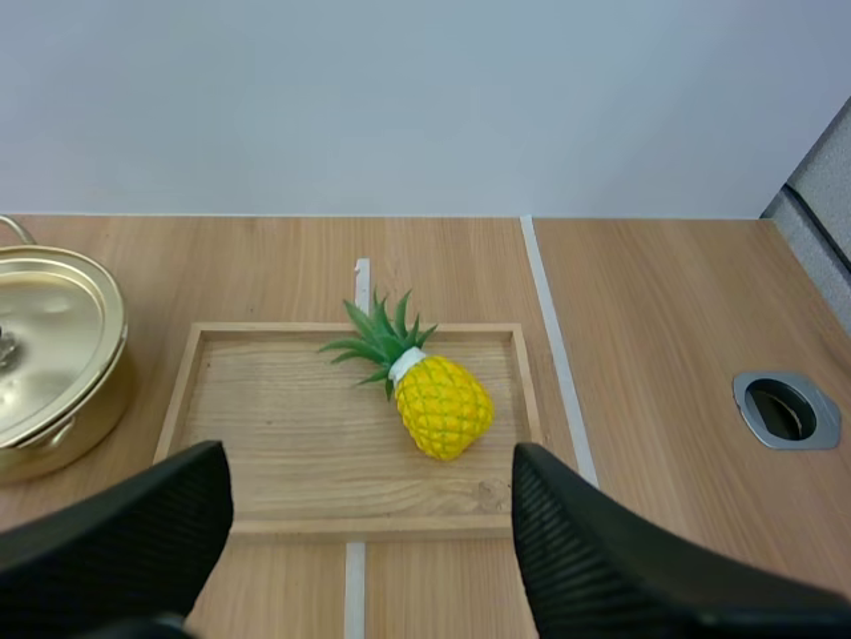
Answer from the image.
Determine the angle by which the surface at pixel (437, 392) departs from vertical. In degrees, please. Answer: 74
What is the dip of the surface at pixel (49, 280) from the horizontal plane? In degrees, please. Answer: 7
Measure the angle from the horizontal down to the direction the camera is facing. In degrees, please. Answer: 53
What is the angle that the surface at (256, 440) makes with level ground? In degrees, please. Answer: 0
